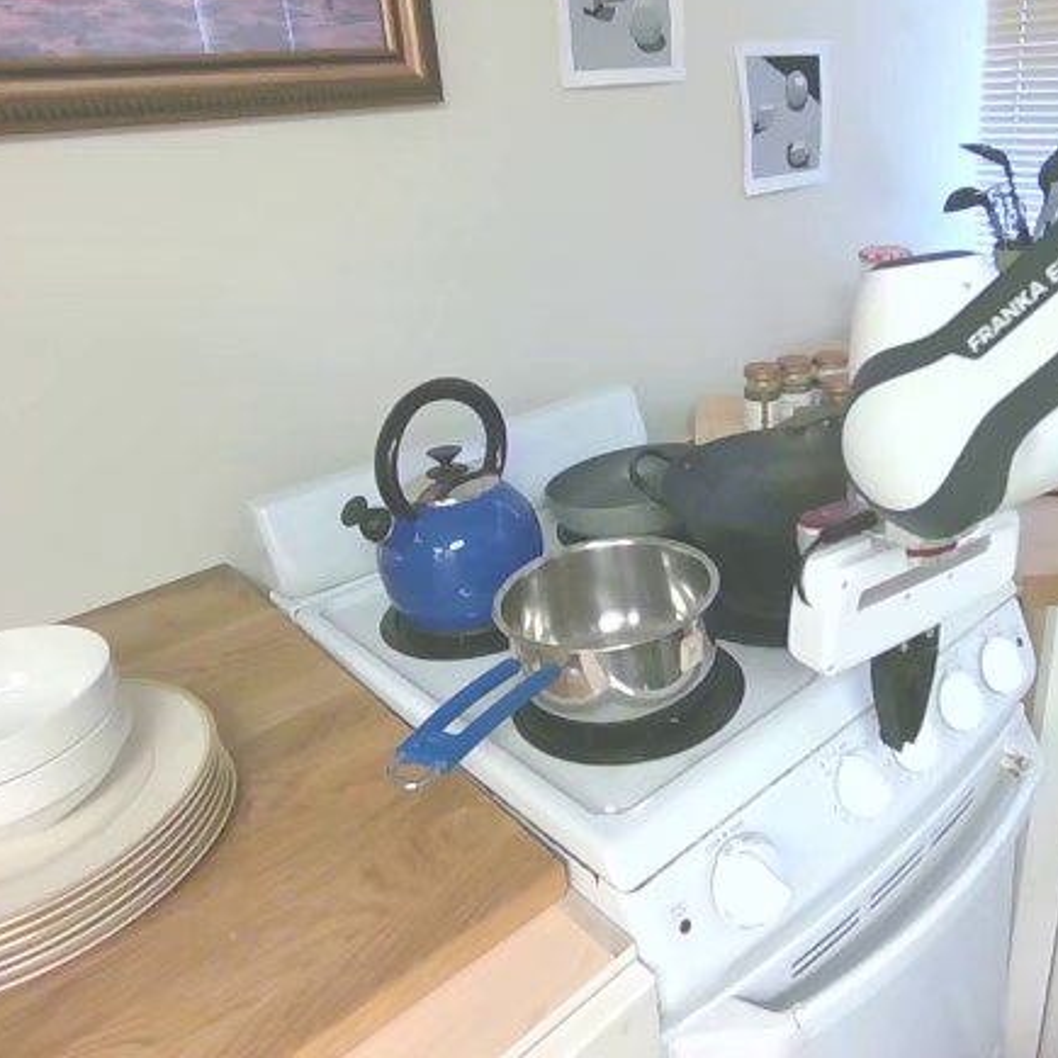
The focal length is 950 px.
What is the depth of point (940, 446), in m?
0.452
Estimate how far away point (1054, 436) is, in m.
0.474
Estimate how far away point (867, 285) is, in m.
0.586
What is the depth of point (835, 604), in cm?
59.0
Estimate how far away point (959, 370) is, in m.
0.442
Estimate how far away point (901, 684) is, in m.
0.663
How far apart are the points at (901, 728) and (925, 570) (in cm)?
12.4
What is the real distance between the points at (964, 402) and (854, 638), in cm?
21.8
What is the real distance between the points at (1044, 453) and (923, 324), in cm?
12.1
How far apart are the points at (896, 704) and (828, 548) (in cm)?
15.4
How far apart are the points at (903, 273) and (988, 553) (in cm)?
22.8
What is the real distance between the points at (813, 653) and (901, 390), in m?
0.207
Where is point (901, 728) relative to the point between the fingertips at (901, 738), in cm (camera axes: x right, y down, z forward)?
-0.5, -1.2, -1.8
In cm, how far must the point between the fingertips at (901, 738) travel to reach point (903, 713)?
3.5
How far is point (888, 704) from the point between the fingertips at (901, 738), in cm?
3.7
